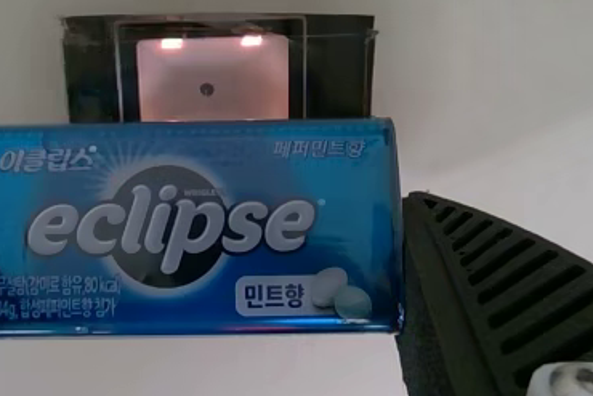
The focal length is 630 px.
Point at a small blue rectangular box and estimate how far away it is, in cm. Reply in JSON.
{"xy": [220, 226], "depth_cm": 10.4}
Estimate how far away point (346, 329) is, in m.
0.103
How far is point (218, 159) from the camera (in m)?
0.106
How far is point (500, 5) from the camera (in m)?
0.139
